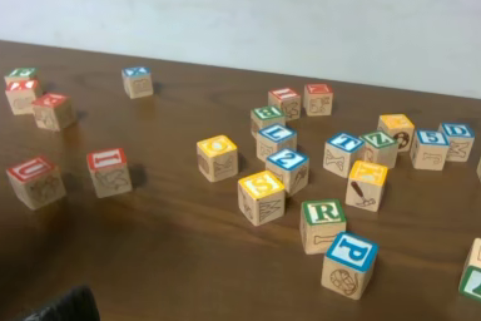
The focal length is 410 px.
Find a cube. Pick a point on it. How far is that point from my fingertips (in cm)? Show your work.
Where the fingertips would meet: at (296, 320), depth ≈ 9.5 cm
Cube: at (347, 268), depth ≈ 27.2 cm
Forward = object depth - fingertip depth = 27.2 - 9.5 = 17.7 cm
Right of the fingertips ≈ 3.4 cm
Down from the fingertips ≈ 3.1 cm
Straight-line distance = sqrt(forward^2 + right^2 + down^2) = sqrt(17.7^2 + 3.4^2 + 3.1^2) = 18.3 cm
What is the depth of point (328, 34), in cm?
57.4
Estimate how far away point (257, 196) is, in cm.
32.5
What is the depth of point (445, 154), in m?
0.412
